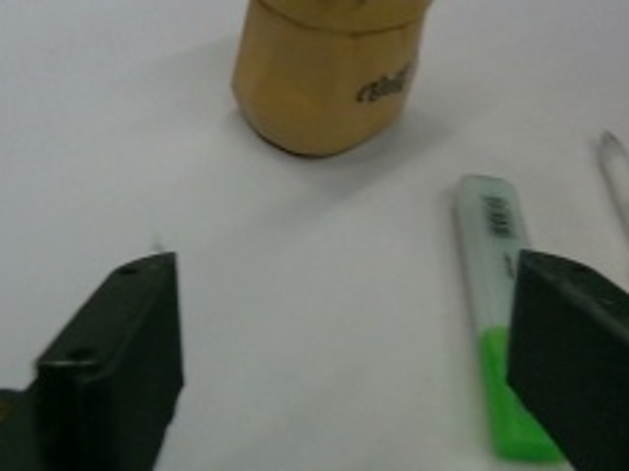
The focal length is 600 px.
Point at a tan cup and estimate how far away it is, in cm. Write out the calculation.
Location: (326, 61)
Edge pixels: (247, 19), (416, 51)
Size in the image = sqrt((416 - 247)^2 + (51 - 19)^2) = 172 px
Actual size: about 7.3 cm
Depth = focal length * actual size / size in the image = 600 * 7.3 / 172 = 25.5 cm
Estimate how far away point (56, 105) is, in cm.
27.7
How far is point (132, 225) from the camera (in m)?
0.230
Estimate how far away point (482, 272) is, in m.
0.213
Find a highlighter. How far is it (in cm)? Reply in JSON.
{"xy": [490, 228], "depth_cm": 22.5}
